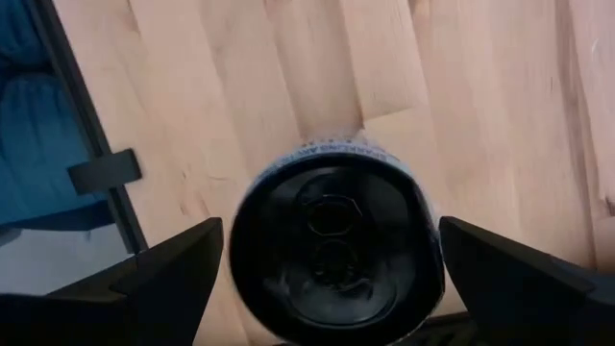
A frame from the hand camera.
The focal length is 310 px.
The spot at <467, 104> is 0.0 centimetres above the tabletop.
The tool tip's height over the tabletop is 12.0 centimetres.
